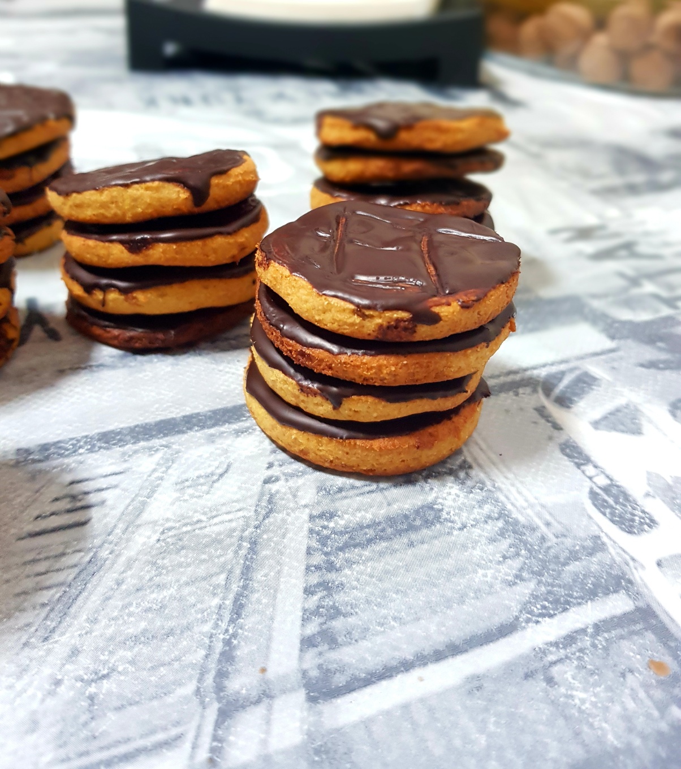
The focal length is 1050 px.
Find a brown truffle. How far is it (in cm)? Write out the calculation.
Location: (600, 61)
Edge pixels: (591, 37), (608, 82)
Span in the image = √((608 − 591)² + (82 − 37)²) = 48 px
Physical span ≈ 2.3 cm
Depth = focal length × physical span / span in the image = 1050 × 2.3 / 48 = 50.3 cm
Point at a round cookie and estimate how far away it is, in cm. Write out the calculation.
Location: (389, 272)
Edge pixels: (255, 260), (516, 281)
Span in the image = √((516 − 255)² + (281 − 260)²) = 262 px
Physical span ≈ 5.9 cm
Depth = focal length × physical span / span in the image = 1050 × 5.9 / 262 = 23.6 cm
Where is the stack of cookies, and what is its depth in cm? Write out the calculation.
Location: (376, 335)
Edge pixels: (291, 450), (461, 219)
Span in the image = √((461 − 291)² + (450 − 219)²) = 287 px
Physical span ≈ 6.5 cm
Depth = focal length × physical span / span in the image = 1050 × 6.5 / 287 = 23.8 cm
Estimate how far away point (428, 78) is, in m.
0.55
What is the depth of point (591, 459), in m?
0.26
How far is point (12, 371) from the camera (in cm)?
28.1
